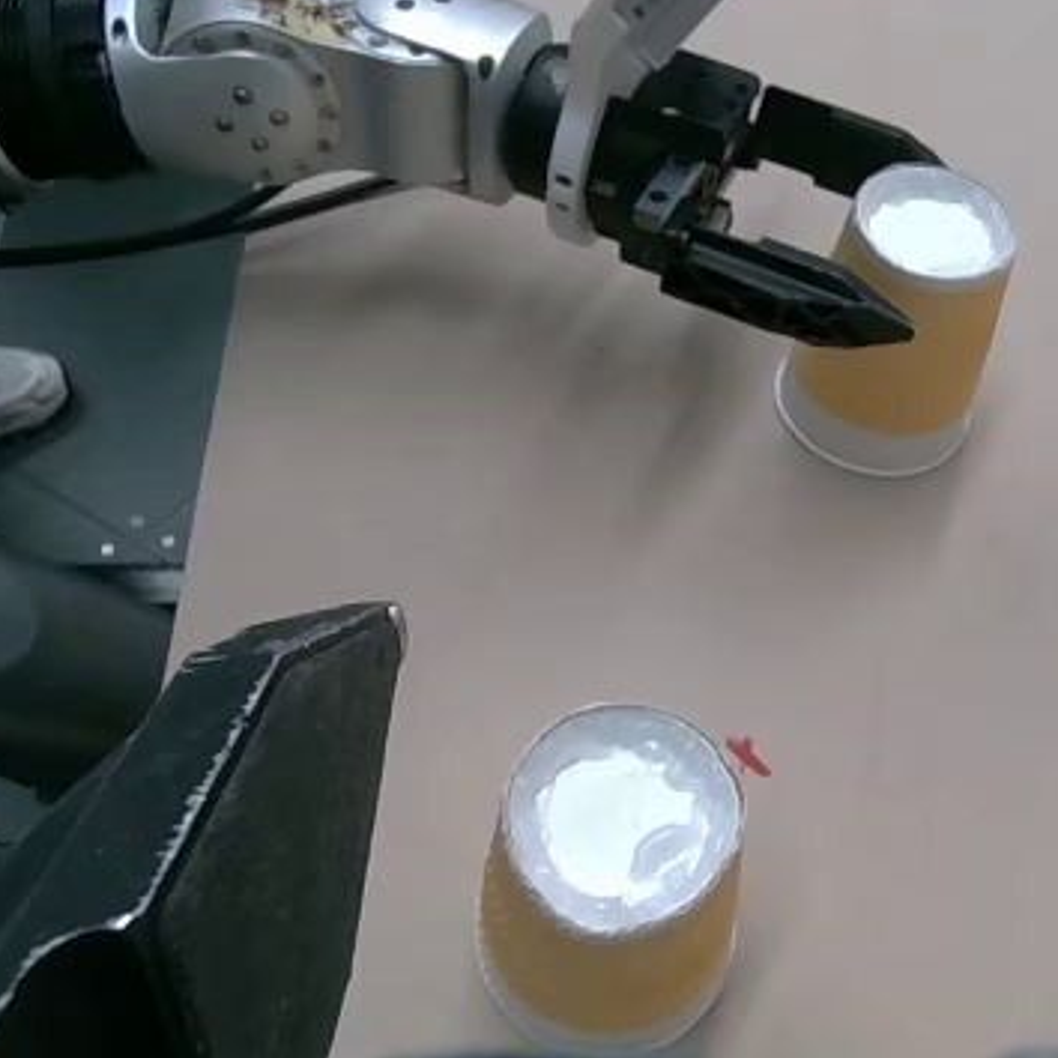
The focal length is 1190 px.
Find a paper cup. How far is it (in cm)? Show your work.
Pixel: (927, 234)
Endpoints: (844, 467), (970, 180)
Apparent size = √((970 - 844)² + (467 - 180)²) = 313 px
Physical size ≈ 10.1 cm
Depth = focal length × physical size / apparent size = 1190 × 10.1 / 313 = 38.4 cm
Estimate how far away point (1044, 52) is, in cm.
57.0
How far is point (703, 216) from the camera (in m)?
0.36
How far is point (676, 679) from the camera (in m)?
0.36
